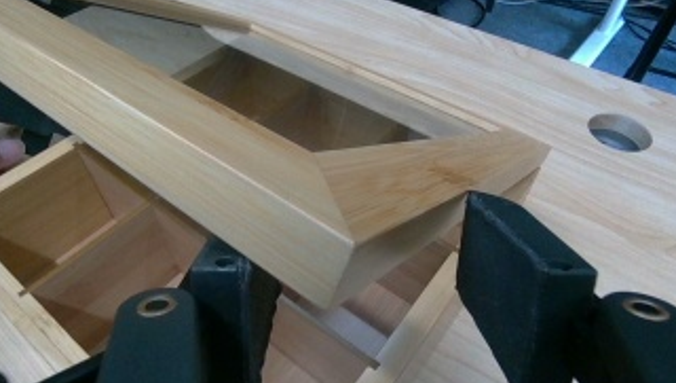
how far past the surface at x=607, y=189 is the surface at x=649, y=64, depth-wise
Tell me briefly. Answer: It's 782 millimeters farther away.
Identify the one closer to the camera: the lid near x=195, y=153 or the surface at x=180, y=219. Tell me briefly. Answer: The nearer one is the lid near x=195, y=153.
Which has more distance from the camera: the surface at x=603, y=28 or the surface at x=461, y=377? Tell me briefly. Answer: The surface at x=603, y=28, I'd say.
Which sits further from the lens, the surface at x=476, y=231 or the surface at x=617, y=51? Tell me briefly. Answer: That's the surface at x=617, y=51.
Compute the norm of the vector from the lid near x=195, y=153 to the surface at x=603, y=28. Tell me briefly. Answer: It comes to 1848 millimeters.
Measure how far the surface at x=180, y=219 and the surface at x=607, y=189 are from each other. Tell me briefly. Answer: Around 304 millimeters.
